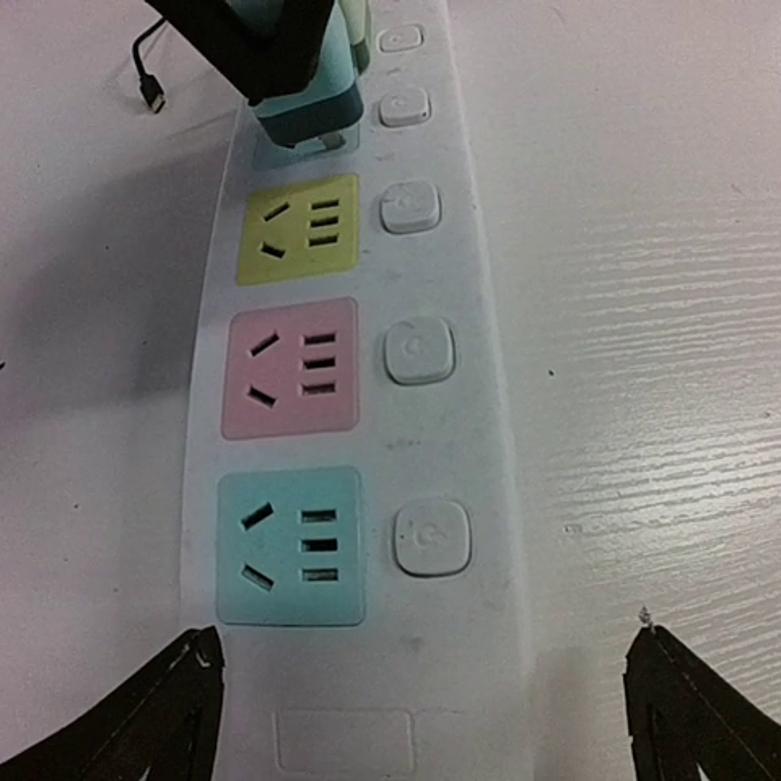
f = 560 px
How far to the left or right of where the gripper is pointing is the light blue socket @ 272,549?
Approximately 3.3 cm left.

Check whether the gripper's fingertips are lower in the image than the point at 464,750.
No.

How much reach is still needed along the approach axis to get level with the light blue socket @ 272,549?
2.5 cm from the fingertips.

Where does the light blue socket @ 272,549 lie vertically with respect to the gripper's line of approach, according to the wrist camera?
I'd say 0.7 cm up.

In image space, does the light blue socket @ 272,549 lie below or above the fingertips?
The light blue socket @ 272,549 appears above the fingertips in the camera image.

